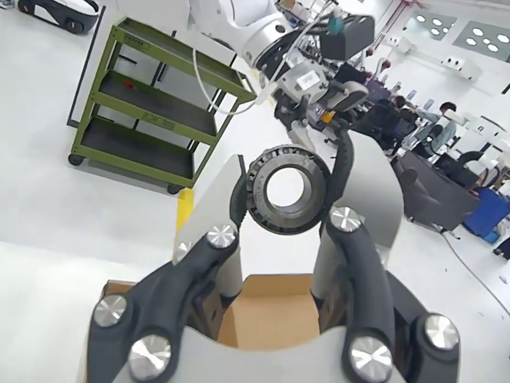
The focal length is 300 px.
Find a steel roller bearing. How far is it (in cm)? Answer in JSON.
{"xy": [300, 216], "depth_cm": 11.9}
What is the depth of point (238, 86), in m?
1.347
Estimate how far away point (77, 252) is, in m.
1.120
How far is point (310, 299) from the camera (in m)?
0.576
